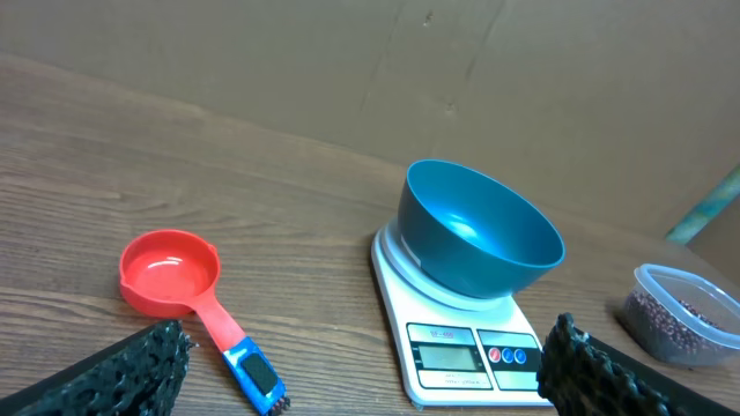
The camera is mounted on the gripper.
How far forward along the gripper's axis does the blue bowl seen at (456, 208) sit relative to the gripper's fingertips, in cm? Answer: It's 33.2 cm.
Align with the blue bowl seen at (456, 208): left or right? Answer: Right, I think.
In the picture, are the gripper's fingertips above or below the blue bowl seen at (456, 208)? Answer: The gripper's fingertips appear below the blue bowl seen at (456, 208) in the picture.
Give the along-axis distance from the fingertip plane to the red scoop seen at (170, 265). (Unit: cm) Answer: 16.4 cm from the fingertips.
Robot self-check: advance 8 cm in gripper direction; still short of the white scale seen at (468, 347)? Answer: Yes.
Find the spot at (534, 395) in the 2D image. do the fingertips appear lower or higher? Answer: In the 2D image, the fingertips appear higher than the spot at (534, 395).
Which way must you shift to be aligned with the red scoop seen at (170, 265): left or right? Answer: Confirmed: left.
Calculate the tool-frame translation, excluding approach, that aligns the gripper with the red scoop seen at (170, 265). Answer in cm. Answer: The sideways and vertical offset from the gripper's axis to the red scoop seen at (170, 265) is 15.2 cm left and 9.1 cm down.
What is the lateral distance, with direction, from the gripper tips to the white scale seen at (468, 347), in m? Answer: My estimate is 0.084 m right.
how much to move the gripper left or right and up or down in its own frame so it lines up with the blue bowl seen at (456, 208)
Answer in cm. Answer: Move the gripper 10.1 cm right and 12.5 cm down.
